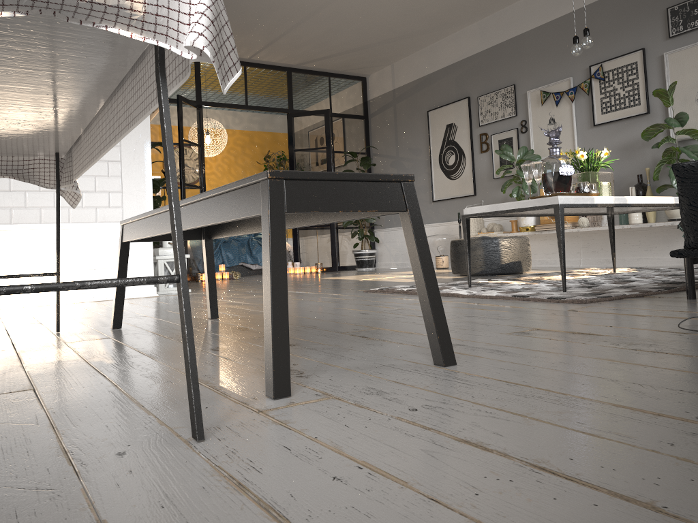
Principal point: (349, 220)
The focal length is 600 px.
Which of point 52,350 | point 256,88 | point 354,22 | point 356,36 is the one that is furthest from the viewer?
point 256,88

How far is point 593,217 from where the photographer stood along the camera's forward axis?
233 inches

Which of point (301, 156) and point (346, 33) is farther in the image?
point (301, 156)

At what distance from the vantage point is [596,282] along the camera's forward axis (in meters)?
3.57

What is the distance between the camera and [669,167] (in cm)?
500

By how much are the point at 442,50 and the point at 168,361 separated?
22.9ft

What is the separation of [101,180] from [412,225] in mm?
3839

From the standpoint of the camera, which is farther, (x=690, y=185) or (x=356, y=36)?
(x=356, y=36)

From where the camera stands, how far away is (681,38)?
524 cm

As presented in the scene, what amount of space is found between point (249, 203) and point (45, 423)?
1.90ft

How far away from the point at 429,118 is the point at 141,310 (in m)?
5.48

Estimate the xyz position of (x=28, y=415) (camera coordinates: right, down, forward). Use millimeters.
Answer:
(-605, 369, 1137)

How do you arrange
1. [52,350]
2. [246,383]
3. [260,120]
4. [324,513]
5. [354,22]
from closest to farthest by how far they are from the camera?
[324,513]
[246,383]
[52,350]
[354,22]
[260,120]

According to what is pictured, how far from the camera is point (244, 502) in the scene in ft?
2.25

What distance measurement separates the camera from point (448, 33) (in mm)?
7693

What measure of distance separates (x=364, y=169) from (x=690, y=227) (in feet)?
22.9

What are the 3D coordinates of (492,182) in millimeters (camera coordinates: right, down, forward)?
(1711, -447, 7192)

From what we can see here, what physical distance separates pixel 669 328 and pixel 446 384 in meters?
0.95

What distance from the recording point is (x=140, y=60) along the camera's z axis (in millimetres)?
1425

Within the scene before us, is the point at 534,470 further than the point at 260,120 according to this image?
No

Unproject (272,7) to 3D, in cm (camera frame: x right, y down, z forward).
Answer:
(-84, -234, 663)

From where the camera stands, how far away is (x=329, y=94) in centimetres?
910

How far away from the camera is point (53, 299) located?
4.43 metres
